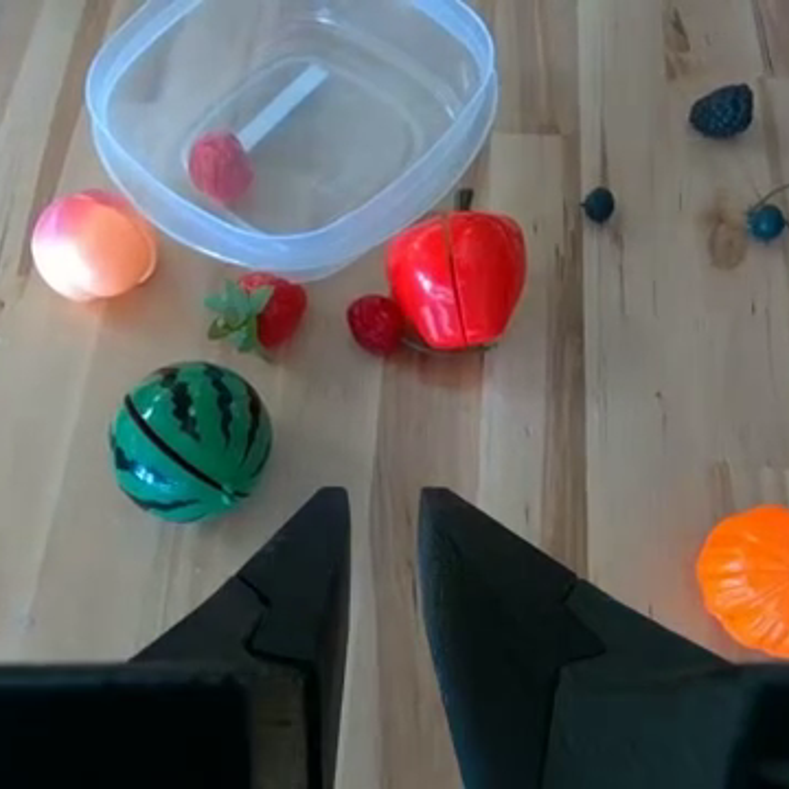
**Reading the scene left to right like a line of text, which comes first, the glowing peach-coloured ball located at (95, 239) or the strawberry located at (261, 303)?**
the glowing peach-coloured ball

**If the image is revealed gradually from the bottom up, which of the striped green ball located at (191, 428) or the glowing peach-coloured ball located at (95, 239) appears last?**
the glowing peach-coloured ball

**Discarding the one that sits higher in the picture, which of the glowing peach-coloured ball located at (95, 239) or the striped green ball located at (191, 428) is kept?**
the striped green ball

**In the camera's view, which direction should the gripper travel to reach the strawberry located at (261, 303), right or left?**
left

